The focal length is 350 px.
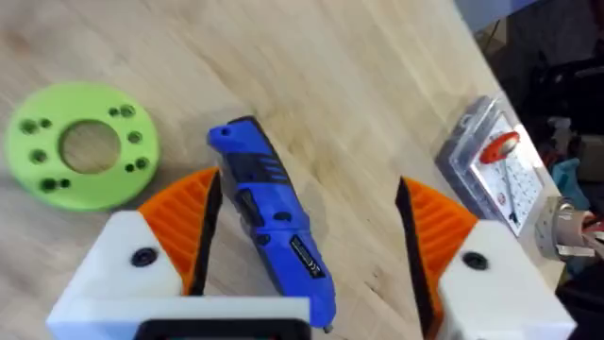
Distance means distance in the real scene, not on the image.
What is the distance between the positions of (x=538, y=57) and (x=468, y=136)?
91.64 inches

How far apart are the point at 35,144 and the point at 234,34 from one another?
0.563 ft

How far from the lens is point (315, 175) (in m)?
0.351

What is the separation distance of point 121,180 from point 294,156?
6.06 inches

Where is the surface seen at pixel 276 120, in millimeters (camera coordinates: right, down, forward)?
(-27, -43, 327)

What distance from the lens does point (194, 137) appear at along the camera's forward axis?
28.9 centimetres

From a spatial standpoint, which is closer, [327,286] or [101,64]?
[101,64]

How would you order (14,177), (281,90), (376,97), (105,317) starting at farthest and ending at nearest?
1. (376,97)
2. (281,90)
3. (14,177)
4. (105,317)

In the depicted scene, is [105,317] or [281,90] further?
[281,90]

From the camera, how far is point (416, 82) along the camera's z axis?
425 mm

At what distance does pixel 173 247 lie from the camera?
13.5 cm

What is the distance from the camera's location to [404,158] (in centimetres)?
41.5

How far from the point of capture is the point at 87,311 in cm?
10.1

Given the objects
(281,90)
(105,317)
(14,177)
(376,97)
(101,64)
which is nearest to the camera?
(105,317)

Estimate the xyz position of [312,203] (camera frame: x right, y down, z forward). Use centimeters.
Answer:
(0.7, 3.8, 34.9)

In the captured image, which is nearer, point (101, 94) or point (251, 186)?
point (101, 94)

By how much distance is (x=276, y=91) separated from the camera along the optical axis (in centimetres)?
32.6

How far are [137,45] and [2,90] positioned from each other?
0.295 feet

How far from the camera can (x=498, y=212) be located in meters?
0.452

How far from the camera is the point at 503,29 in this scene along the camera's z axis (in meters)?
1.726

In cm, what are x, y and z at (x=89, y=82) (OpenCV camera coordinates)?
(-15.7, -6.0, 24.9)

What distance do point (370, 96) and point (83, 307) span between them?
338 millimetres

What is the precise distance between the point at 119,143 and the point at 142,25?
9.2 cm
